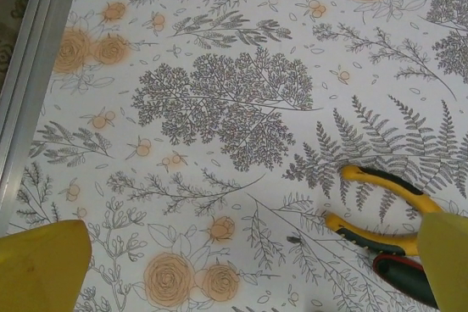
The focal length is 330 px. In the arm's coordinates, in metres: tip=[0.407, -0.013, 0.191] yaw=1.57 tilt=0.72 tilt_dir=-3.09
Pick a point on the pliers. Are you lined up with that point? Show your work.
Pliers: pixel (380, 181)
Spot straight below the gripper: (263, 213)
Error right in the picture ≈ 0.088 m
Error up in the picture ≈ 0.023 m
Picture right, in the arm's axes = (cos(yaw), sin(yaw)) = (cos(1.57), sin(1.57)) = (0.001, 1.000)
Picture up, in the arm's axes = (-sin(yaw), cos(yaw)) = (-1.000, 0.001)
Move = error right × picture right + error up × picture up = 0.088 × (0.001, 1.000) + 0.023 × (-1.000, 0.001) = (-0.023, 0.088) m
Goal = tip + move = (0.407, -0.013) + (-0.023, 0.088) = (0.384, 0.075) m
Distance to move = √((-0.023)² + 0.088²) = 0.091 m
Lined up (within 0.02 m)? 0.091 ≥ 0.02, so no
